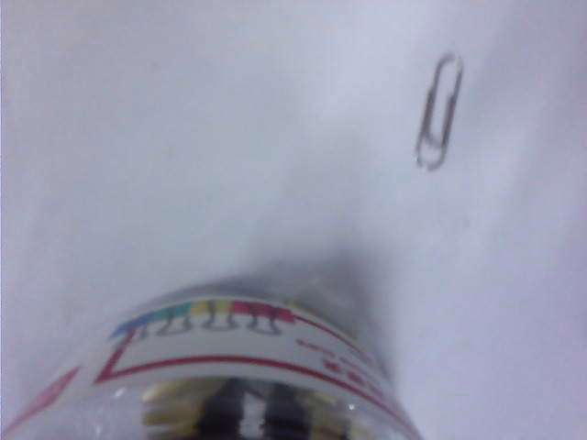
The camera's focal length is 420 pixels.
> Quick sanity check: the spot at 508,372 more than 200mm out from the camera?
No
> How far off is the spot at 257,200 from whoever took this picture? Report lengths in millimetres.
I'd say 107mm.
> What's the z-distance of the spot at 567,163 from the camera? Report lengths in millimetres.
About 116mm.
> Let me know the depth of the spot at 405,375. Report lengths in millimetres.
120mm.
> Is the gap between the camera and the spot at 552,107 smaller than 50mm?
No
